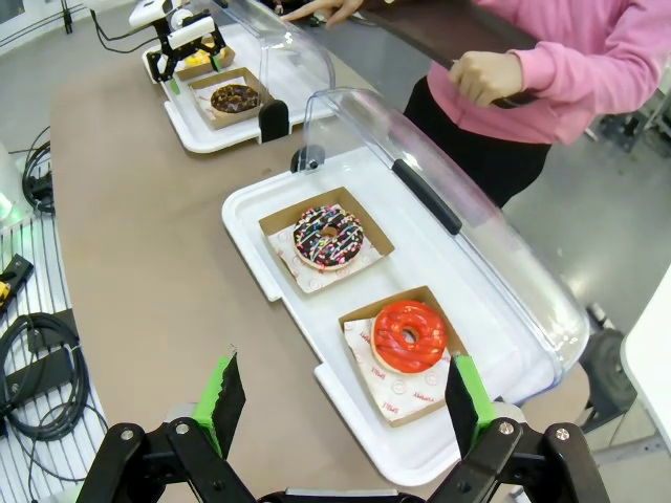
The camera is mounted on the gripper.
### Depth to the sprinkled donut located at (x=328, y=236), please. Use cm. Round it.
50 centimetres

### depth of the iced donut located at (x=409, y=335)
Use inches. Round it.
18 inches

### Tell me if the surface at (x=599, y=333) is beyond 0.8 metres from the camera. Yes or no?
yes

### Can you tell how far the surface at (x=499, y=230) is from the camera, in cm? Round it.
35 centimetres

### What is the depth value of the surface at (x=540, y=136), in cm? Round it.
60 centimetres

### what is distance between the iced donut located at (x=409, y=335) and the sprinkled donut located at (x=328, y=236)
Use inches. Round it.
7 inches

